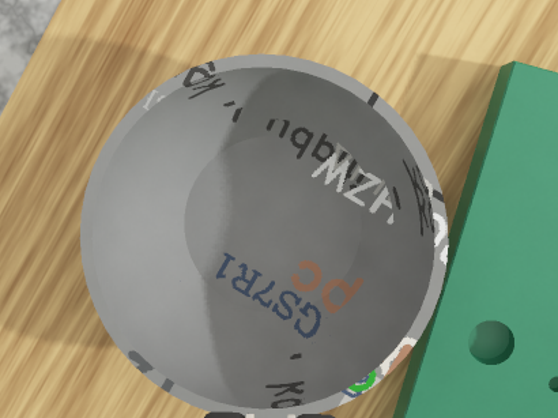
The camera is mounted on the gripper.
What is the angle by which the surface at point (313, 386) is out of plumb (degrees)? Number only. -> 12
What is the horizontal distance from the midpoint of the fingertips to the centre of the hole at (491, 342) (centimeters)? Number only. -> 5.7
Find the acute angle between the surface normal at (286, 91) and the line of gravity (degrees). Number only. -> 62
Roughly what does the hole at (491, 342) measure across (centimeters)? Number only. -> 1.3
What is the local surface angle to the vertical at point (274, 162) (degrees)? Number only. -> 90
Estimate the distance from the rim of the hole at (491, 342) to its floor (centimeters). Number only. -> 0.6
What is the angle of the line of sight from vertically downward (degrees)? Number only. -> 7
